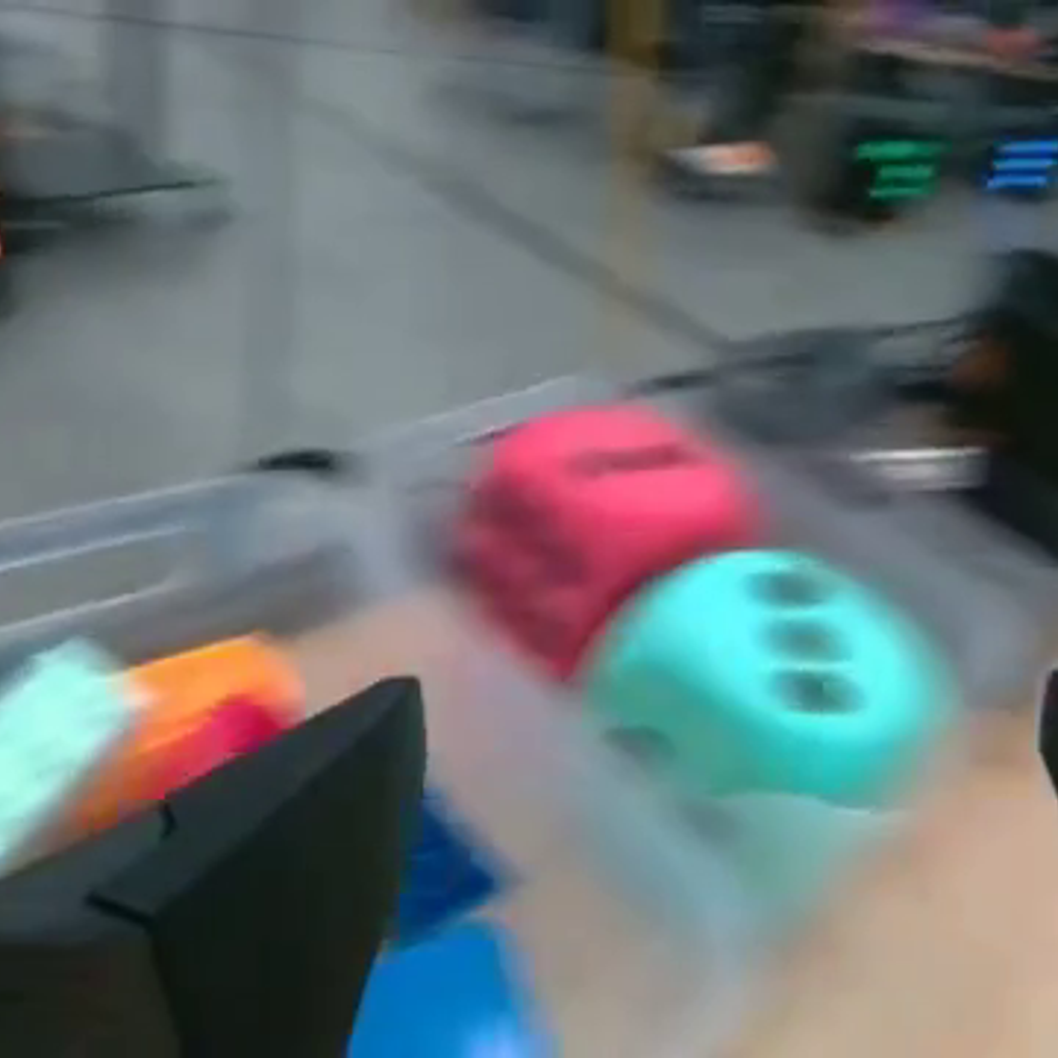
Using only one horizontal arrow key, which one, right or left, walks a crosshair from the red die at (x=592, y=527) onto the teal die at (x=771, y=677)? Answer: Right
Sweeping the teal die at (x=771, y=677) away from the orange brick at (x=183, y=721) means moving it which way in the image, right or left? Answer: Right
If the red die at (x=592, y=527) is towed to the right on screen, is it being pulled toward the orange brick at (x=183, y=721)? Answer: No
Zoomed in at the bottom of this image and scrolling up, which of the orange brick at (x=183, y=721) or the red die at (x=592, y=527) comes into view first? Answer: The orange brick
